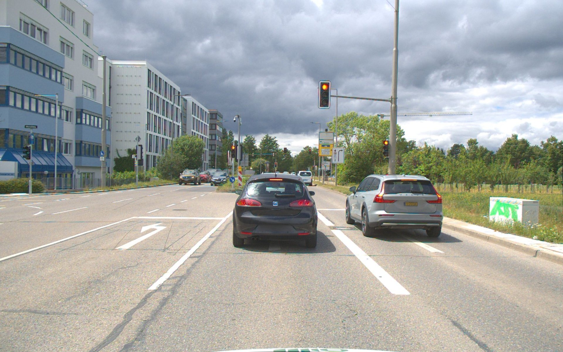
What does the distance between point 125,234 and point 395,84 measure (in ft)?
59.8

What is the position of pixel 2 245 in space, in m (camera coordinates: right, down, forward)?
(-5.82, 1.42, 9.74)

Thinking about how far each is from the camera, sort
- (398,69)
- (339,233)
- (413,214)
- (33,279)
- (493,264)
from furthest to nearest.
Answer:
(398,69) → (339,233) → (413,214) → (493,264) → (33,279)

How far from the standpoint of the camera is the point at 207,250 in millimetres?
9118

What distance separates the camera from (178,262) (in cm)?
795

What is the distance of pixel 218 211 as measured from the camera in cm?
1809

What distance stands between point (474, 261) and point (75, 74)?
191ft

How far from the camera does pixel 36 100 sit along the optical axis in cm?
4756

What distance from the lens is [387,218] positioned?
10.7 metres

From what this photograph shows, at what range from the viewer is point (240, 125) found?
42.5m

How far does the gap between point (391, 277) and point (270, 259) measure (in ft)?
7.63

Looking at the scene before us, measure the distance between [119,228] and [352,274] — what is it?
7.55m

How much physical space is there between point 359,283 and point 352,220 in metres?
7.84

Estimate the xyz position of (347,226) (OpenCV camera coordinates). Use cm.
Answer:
(178, 148, 1373)

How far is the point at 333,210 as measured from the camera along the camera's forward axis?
791 inches

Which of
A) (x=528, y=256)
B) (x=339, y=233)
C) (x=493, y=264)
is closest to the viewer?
(x=493, y=264)

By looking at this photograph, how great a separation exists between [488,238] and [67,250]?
9153mm

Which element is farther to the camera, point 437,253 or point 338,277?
point 437,253

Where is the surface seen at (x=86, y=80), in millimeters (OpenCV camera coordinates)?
(-25415, -11163, 60105)

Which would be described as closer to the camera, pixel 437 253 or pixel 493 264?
pixel 493 264

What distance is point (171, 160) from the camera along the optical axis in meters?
54.7

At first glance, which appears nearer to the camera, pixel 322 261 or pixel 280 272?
pixel 280 272

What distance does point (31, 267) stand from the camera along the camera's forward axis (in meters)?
7.38
